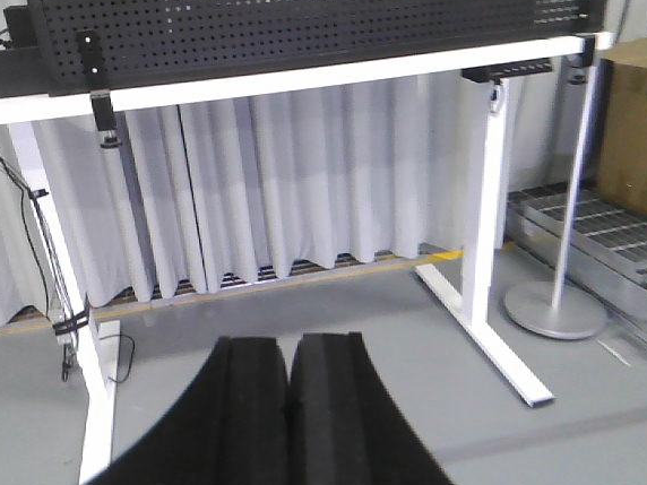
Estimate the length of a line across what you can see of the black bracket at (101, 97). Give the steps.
True size ≈ 18.2 cm
Edge pixels: (86, 30), (113, 147)
Size in the image = sqrt((113 - 86)^2 + (147 - 30)^2) = 120 px
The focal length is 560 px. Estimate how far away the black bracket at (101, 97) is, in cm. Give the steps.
Depth = focal length * true size / size in the image = 560 * 18.2 / 120 = 84.9 cm
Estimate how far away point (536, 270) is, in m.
1.890
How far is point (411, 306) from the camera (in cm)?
176.2
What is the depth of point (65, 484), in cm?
123.9
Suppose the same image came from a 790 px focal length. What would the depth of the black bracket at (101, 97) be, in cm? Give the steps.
Depth = focal length * true size / size in the image = 790 * 18.2 / 120 = 119.8 cm
